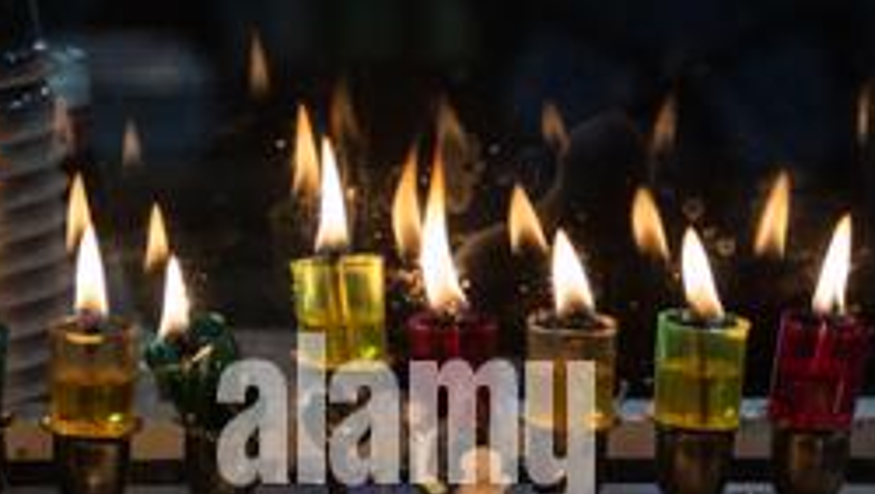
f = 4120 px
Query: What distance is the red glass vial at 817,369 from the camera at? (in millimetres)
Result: 1310 millimetres.
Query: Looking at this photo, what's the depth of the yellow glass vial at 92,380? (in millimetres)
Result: 1303 millimetres.
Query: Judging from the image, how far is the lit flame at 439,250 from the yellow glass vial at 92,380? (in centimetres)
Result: 12 centimetres.
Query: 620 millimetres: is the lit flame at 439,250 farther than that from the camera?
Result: Yep.
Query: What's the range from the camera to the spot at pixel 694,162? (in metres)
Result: 1.39 metres.
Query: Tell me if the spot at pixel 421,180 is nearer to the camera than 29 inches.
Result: Nope.
